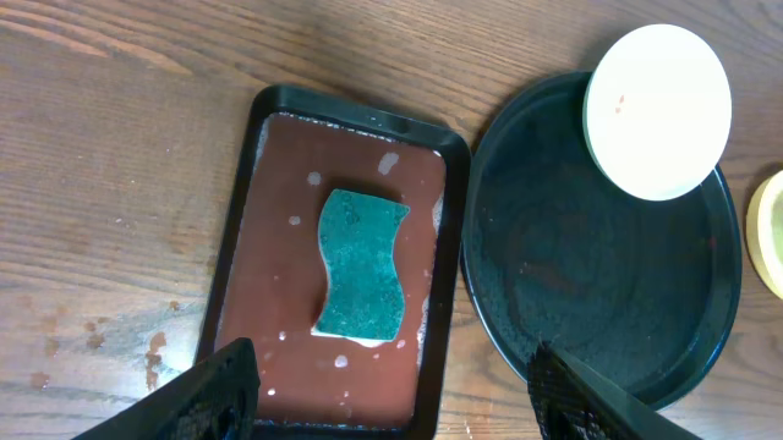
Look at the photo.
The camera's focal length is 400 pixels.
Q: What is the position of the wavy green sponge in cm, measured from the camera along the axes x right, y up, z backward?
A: -2.8, -3.5, -32.2
